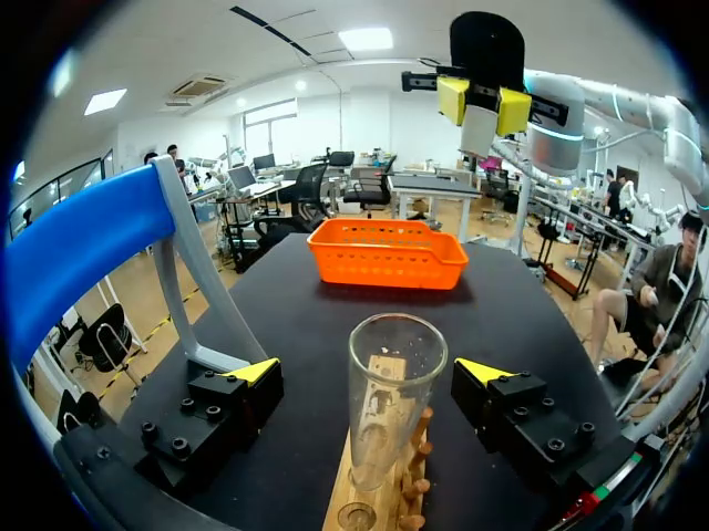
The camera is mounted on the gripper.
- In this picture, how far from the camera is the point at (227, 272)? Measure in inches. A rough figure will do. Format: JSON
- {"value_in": 82}
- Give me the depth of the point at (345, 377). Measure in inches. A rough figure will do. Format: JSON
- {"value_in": 11}
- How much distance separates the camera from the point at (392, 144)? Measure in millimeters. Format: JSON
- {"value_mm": 4463}
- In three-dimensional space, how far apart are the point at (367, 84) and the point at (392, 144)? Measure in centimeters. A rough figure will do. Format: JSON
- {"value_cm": 147}
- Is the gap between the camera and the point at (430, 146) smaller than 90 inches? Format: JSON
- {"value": false}
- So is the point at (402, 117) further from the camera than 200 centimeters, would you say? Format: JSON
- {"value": true}
